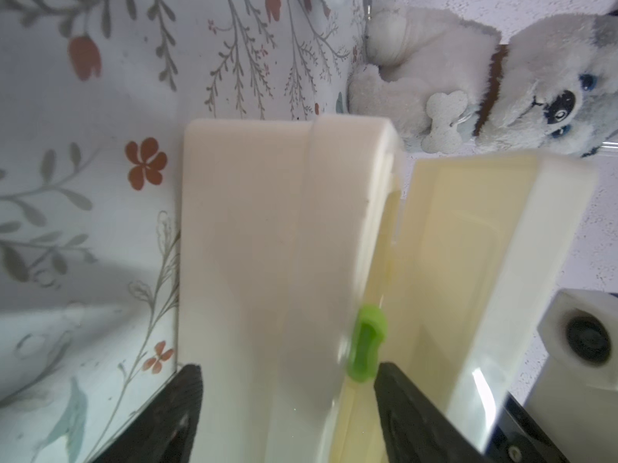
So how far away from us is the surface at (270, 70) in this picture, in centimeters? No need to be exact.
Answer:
approximately 15 cm
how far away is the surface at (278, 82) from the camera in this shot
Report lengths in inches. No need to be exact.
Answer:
approximately 6 in
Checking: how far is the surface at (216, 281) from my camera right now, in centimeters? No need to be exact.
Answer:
approximately 10 cm
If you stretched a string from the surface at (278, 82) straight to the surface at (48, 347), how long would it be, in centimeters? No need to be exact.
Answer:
approximately 15 cm
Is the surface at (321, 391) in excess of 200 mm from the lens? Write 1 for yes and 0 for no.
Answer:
0
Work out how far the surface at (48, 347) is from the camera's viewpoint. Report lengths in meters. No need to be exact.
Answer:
approximately 0.07 m
